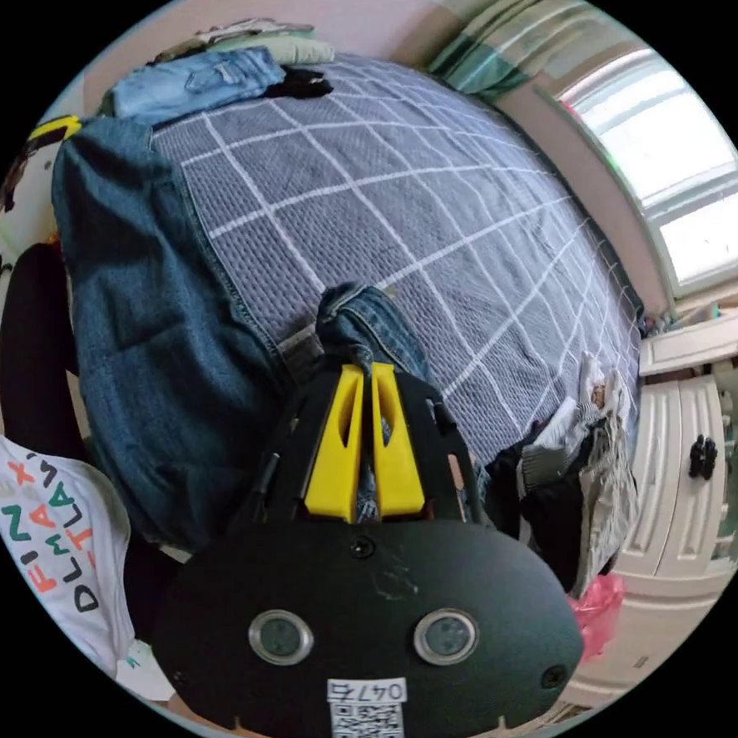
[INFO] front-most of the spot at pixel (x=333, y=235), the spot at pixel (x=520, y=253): the spot at pixel (x=333, y=235)
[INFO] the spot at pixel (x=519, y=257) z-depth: 18.1 inches
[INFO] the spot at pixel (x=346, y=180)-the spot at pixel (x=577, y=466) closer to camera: the spot at pixel (x=577, y=466)
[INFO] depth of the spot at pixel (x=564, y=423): 13.3 inches
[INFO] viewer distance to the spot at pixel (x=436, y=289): 13.6 inches
